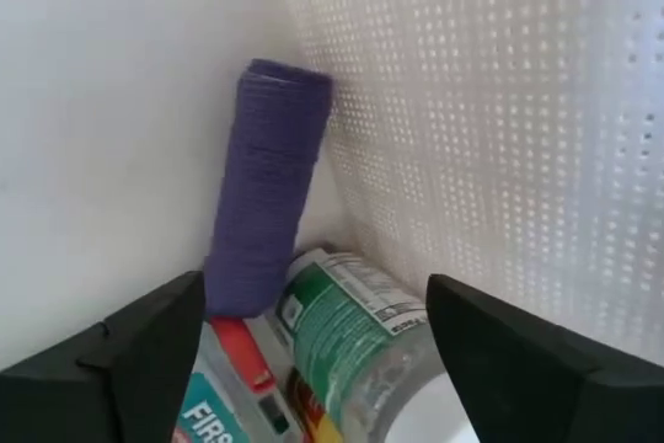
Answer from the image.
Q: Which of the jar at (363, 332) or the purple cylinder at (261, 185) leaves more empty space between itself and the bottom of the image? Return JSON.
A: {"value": "the purple cylinder"}
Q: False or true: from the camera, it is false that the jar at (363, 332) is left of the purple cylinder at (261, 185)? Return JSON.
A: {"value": "true"}
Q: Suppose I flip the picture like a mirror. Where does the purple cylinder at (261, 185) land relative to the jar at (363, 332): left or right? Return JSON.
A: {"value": "right"}
